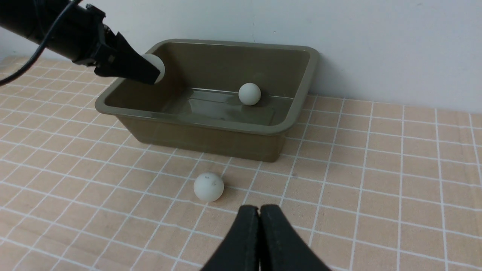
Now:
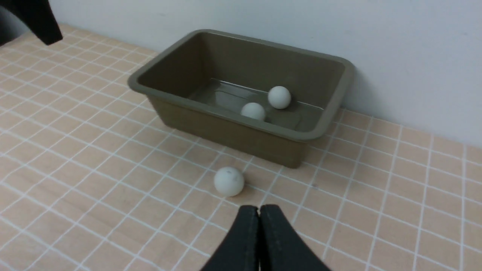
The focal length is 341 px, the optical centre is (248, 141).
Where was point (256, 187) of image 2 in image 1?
[237, 187]
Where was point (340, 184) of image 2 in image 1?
[319, 169]
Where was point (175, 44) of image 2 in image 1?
hidden
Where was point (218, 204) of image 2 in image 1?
[201, 211]
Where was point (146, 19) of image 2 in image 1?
hidden
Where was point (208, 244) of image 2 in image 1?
[196, 252]
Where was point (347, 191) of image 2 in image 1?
[326, 175]
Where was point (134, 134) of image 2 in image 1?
[110, 156]
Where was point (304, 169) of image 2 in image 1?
[283, 161]
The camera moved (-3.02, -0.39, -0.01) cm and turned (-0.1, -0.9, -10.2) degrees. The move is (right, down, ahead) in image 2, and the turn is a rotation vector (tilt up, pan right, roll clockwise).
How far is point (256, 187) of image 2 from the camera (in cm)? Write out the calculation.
Match in image 1: (237, 187)
Lens distortion: small
Without the rotation = (237, 187) rotated by (0.1, 0.9, 10.2) degrees = (234, 184)
Disparity in x = 234 − 256 = -22 px
Pixels from centre = 234 − 248 = -14 px
Depth = (focal length × move right − pixels from centre × move ahead) ÷ disparity = (341 × (-3.02) − (-14) × (-0.01)) ÷ (-22) = (-1029.82 − 0.14) ÷ (-22) = -1029.96 ÷ (-22) = 46.8 cm
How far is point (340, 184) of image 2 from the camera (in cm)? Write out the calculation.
Match in image 1: (319, 169)
Lens distortion: small
Without the rotation = (319, 169) rotated by (0.1, 0.9, 10.2) degrees = (319, 181)
Disparity in x = 319 − 340 = -21 px
Pixels from centre = 319 − 248 = 71 px
Depth = (focal length × move right − pixels from centre × move ahead) ÷ disparity = (341 × (-3.02) − 71 × (-0.01)) ÷ (-21) = (-1029.82 − (-0.71)) ÷ (-21) = -1029.11 ÷ (-21) = 49.0 cm
